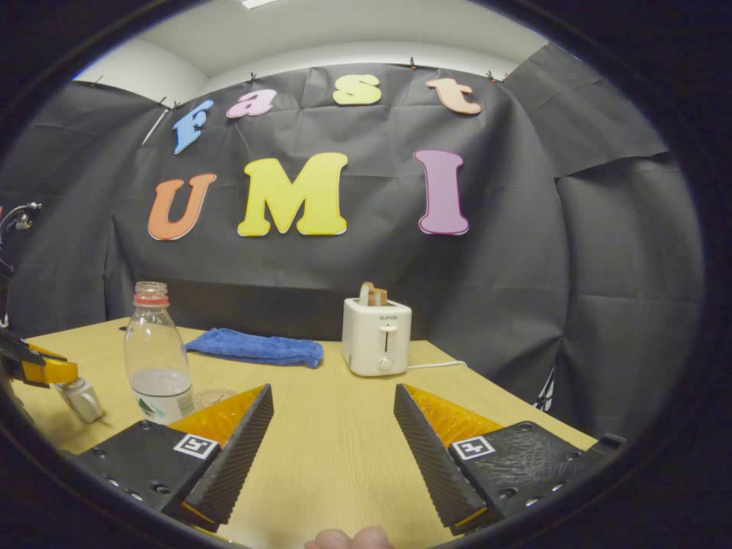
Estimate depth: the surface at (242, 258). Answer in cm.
67.2 centimetres
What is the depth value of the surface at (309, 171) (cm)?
70.2 centimetres
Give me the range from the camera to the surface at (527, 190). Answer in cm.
63.7 centimetres
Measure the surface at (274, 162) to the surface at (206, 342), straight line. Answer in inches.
26.6 inches
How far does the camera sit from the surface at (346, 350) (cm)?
54.1 centimetres
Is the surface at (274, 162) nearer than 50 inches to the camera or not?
Yep
